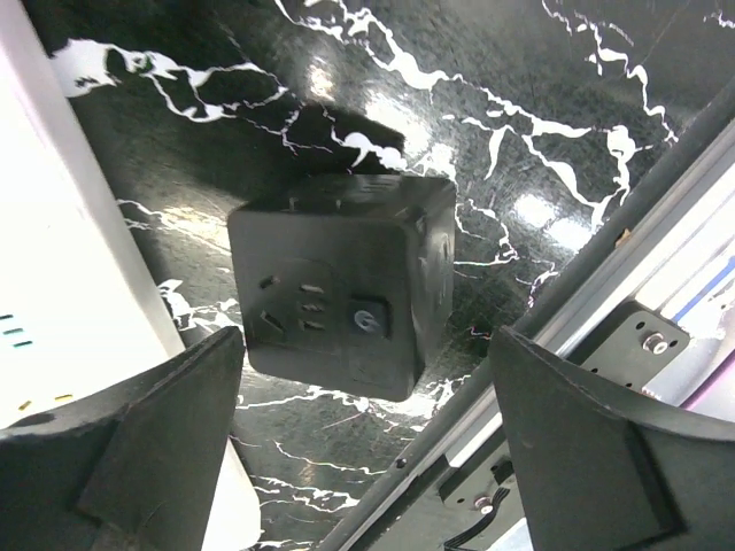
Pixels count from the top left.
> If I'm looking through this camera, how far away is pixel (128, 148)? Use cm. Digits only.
16.2
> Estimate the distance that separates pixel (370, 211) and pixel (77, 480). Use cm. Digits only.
8.6
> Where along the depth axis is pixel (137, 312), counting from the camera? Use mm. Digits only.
168
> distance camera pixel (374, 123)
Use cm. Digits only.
17.7
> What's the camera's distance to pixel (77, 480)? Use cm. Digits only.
6.6
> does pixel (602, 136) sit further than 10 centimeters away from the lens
yes
